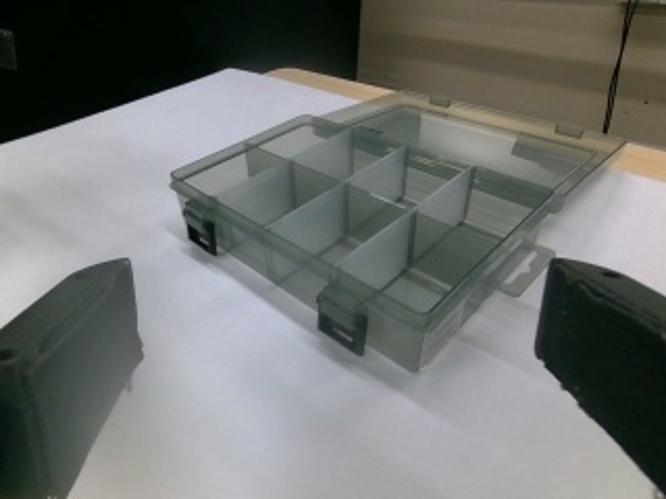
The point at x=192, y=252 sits 29.0 centimeters from the camera.
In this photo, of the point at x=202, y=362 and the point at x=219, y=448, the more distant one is the point at x=202, y=362.
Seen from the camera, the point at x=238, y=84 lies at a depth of 56.0 centimeters.
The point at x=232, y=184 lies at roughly 32.4 centimeters from the camera.
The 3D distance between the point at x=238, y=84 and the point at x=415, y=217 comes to 40.1 centimeters.
